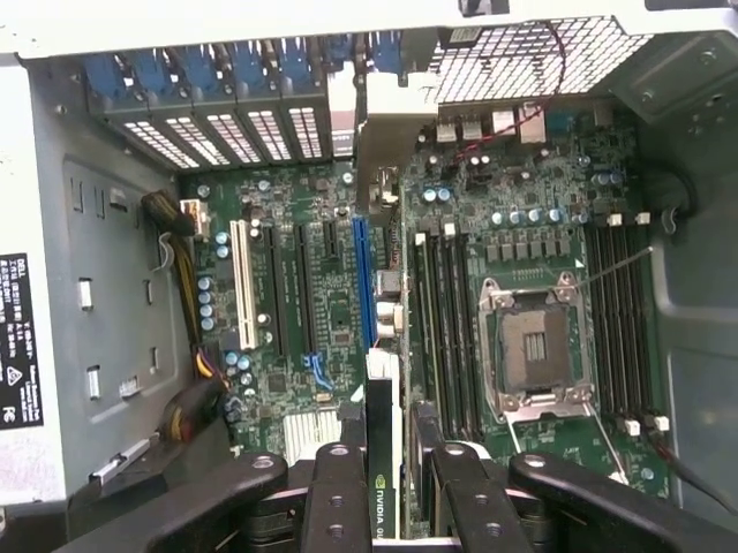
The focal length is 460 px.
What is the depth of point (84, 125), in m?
0.202
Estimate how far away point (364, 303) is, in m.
0.312
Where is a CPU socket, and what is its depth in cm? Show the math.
Location: (536, 375)
Edges: (528, 289), (541, 416)
Apparent span = sqrt((541 - 528)**2 + (416 - 289)**2) = 128 px
Real span ~ 8.7 cm
Depth = focal length * real span / apparent span = 460 * 8.7 / 128 = 31.3 cm
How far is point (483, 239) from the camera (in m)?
0.319
